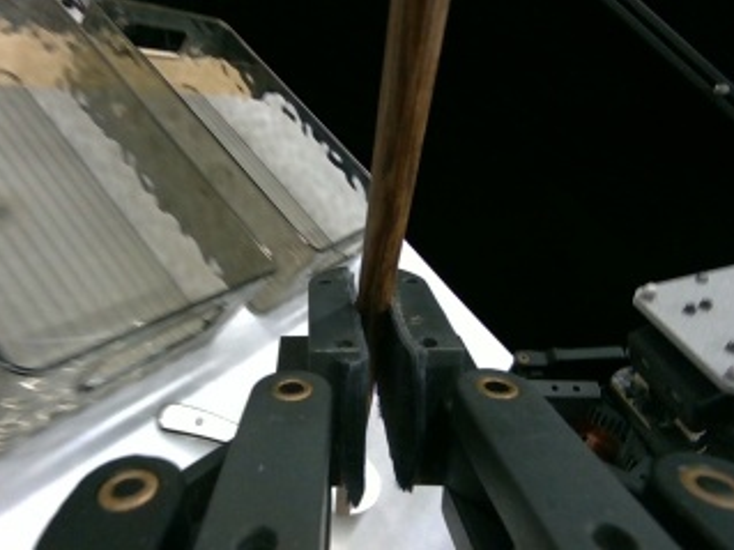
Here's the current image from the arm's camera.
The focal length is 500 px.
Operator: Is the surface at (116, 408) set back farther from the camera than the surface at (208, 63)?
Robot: No.
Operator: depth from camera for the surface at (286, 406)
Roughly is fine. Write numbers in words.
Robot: Seven centimetres.
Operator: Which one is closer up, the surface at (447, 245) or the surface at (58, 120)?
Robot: The surface at (58, 120).
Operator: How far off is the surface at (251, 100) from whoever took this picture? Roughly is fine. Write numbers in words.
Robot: Forty-eight centimetres.
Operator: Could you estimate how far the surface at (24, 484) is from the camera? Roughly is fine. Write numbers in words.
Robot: Twenty centimetres.
